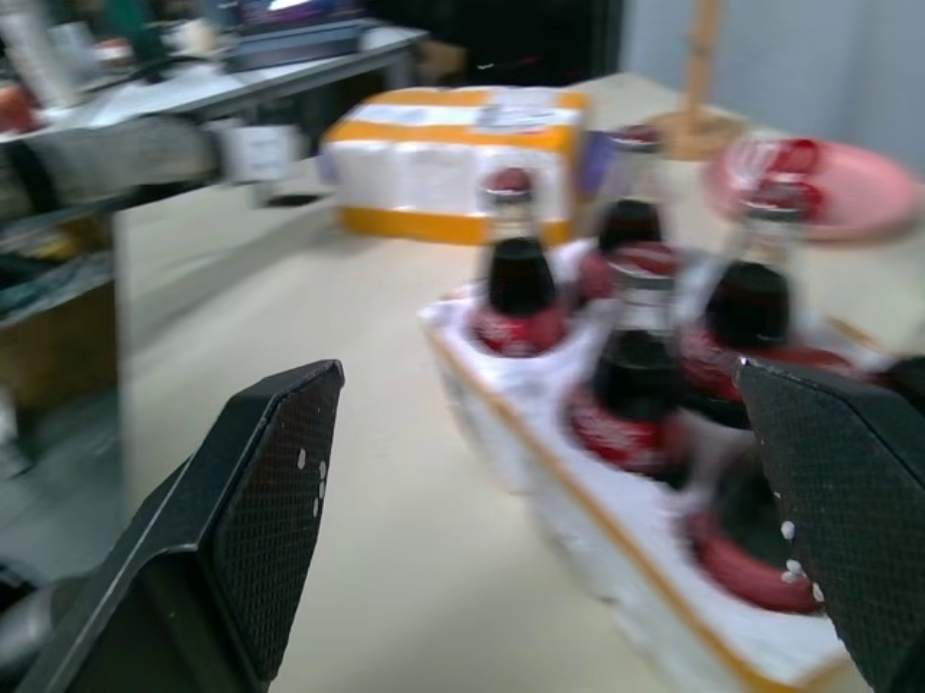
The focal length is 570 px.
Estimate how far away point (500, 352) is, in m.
0.308
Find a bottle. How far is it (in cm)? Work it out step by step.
Location: (518, 324)
Edge pixels: (485, 191), (528, 357)
Size in the image = √((528 - 485)² + (357 - 191)²) = 171 px
Actual size ≈ 8.9 cm
Distance = focal length × actual size / size in the image = 570 × 8.9 / 171 = 29.7 cm
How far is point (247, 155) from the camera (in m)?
0.542
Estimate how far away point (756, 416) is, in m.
0.097
